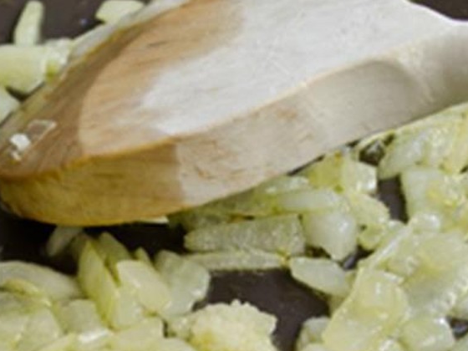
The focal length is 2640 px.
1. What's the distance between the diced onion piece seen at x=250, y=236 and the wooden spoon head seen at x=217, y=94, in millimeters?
26
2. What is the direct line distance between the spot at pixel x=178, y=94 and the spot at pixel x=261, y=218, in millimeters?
28
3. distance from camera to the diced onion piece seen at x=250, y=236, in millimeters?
394
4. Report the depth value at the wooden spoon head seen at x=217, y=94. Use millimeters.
379
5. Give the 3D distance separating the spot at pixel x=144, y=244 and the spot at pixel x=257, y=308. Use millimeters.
21
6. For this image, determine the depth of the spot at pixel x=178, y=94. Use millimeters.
380
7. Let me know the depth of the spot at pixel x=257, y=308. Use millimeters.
387
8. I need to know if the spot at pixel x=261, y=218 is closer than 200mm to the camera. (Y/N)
N
